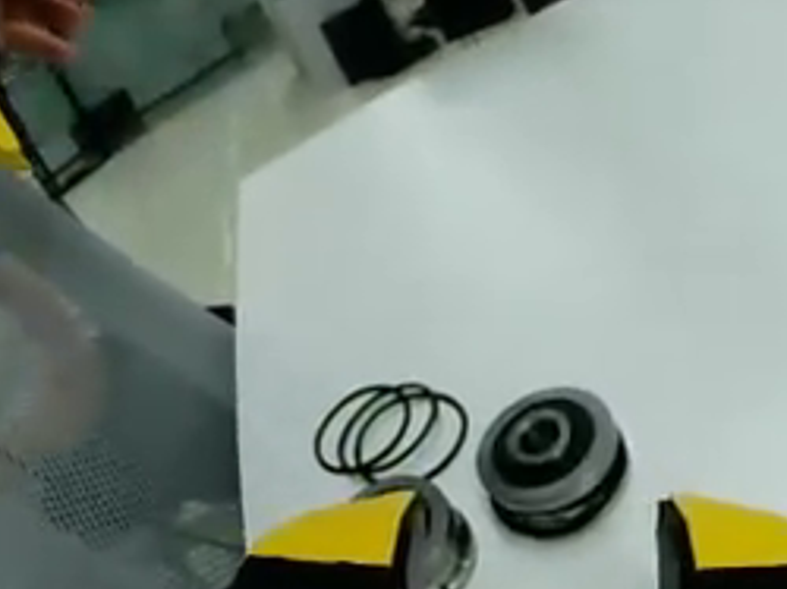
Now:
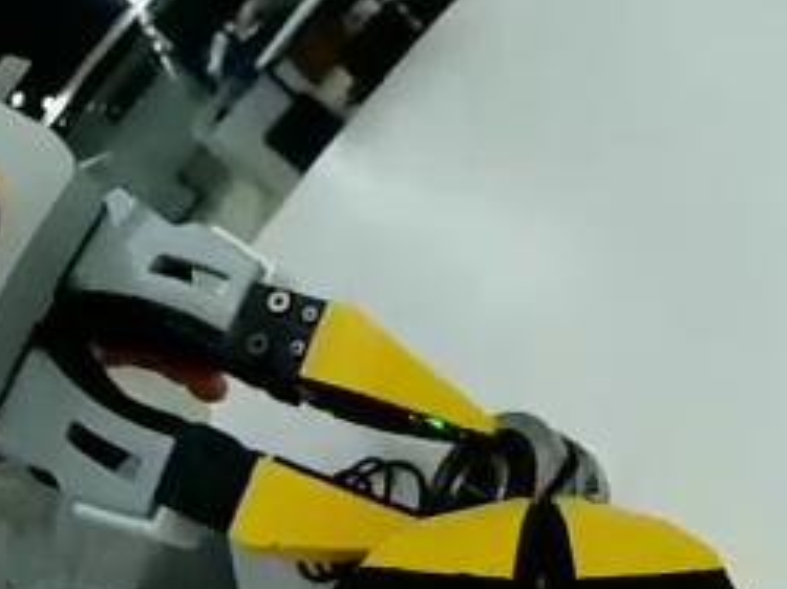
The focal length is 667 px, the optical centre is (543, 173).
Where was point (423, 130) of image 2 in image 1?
[515, 105]
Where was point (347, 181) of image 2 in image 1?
[426, 119]
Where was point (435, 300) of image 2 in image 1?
[497, 268]
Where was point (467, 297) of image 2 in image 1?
[529, 278]
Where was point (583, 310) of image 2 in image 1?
[634, 330]
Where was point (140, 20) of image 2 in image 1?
out of view
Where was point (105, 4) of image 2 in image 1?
out of view
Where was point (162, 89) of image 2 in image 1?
out of view
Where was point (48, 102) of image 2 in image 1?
out of view
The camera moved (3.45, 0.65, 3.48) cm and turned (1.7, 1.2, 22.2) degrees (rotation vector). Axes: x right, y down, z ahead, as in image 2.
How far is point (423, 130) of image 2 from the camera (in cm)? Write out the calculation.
Match in image 1: (515, 105)
Lens distortion: small
With the camera's turn undone = (515, 105) rotated by (-1.7, -1.2, -22.2) degrees = (482, 143)
Disparity in x = 482 − 423 = 59 px
Pixels from centre = 482 − 543 = -61 px
Depth = (focal length × move right − pixels from centre × move ahead) ÷ disparity = (667 × 3.45 − (-61) × 3.48) ÷ 59 = (2301.15 − (-212.28)) ÷ 59 = 2513.43 ÷ 59 = 42.6 cm
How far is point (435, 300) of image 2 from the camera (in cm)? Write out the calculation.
Match in image 1: (497, 268)
Lens distortion: small
With the camera's turn undone = (497, 268) rotated by (-1.7, -1.2, -22.2) degrees = (526, 301)
Disparity in x = 526 − 435 = 91 px
Pixels from centre = 526 − 543 = -17 px
Depth = (focal length × move right − pixels from centre × move ahead) ÷ disparity = (667 × 3.45 − (-17) × 3.48) ÷ 91 = (2301.15 − (-59.16)) ÷ 91 = 2360.31 ÷ 91 = 25.9 cm
